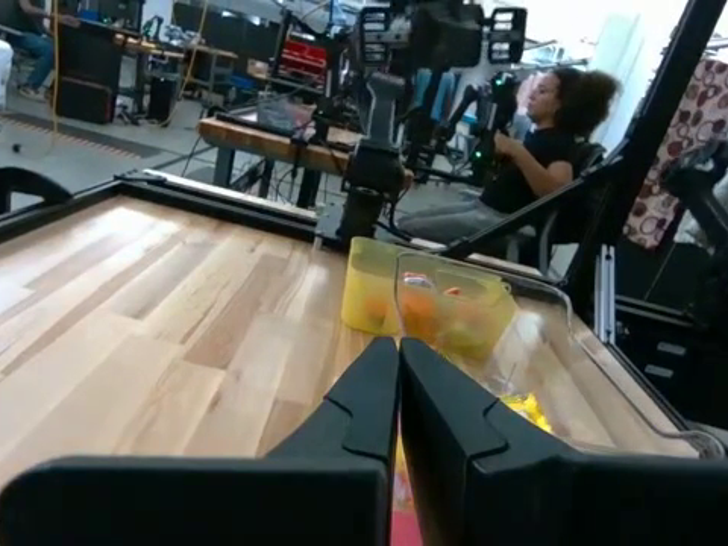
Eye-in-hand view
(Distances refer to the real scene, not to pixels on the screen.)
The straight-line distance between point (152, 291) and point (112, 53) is 5.3 meters.
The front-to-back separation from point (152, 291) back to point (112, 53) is 4.2 meters.
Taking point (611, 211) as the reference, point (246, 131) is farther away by 1.0 meters.
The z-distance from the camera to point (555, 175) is 2.1 meters.
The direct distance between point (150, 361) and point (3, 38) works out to 5.7 meters.
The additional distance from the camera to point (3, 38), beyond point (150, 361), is 4.2 meters.
